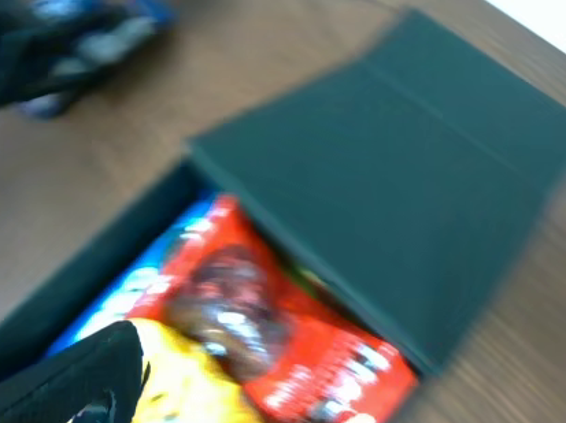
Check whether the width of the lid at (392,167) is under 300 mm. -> yes
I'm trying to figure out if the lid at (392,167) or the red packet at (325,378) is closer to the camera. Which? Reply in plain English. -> In the comparison between the lid at (392,167) and the red packet at (325,378), the closer to the camera is the red packet.
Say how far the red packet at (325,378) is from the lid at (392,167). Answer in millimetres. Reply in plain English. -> A straight line from the red packet at (325,378) to the lid at (392,167) would be 148 mm long.
